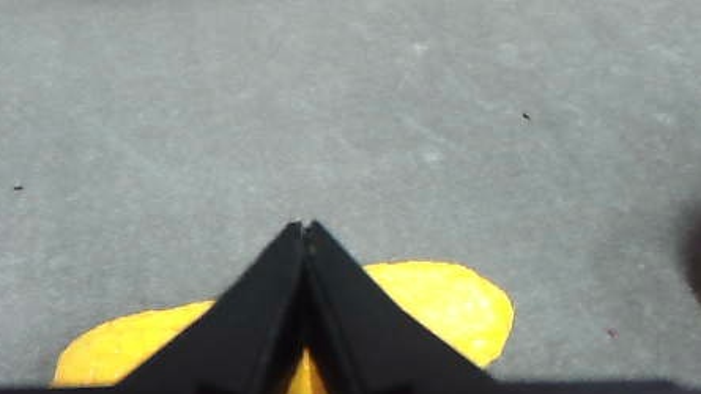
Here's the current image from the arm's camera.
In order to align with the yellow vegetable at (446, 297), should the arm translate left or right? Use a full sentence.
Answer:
To center on the yellow vegetable at (446, 297), the arm must translate right.
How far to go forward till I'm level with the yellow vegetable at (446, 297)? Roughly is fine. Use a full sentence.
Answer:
Moving straight along its axis, the tool tip reaches the level of the yellow vegetable at (446, 297) after 7 cm.
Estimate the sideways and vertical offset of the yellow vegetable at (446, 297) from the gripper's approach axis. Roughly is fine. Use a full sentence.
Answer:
To line the gripper up with the yellow vegetable at (446, 297) in its own frame, it should move 4 cm right and 5 cm down.
